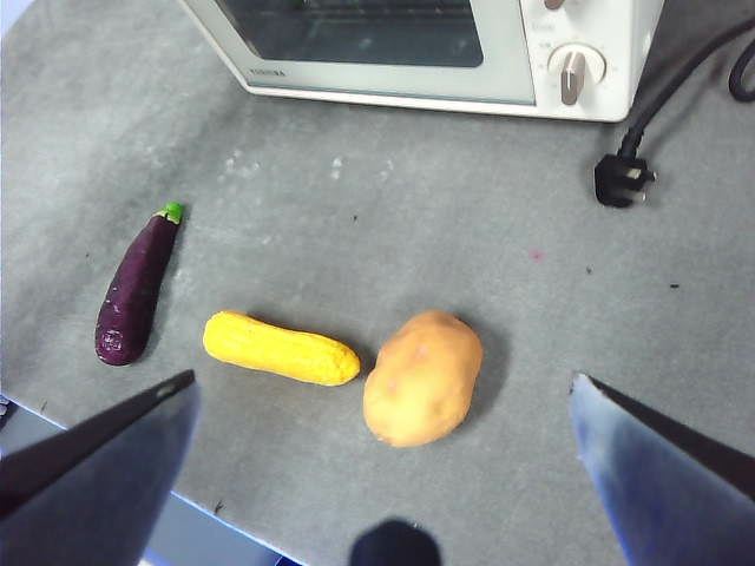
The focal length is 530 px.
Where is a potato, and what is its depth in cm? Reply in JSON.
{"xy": [420, 383], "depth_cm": 31.4}
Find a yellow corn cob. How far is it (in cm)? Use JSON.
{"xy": [248, 342], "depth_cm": 39.4}
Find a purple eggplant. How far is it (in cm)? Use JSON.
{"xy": [126, 313], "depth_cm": 45.3}
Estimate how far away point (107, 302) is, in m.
0.457
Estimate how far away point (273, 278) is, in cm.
45.8
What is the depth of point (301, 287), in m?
0.444
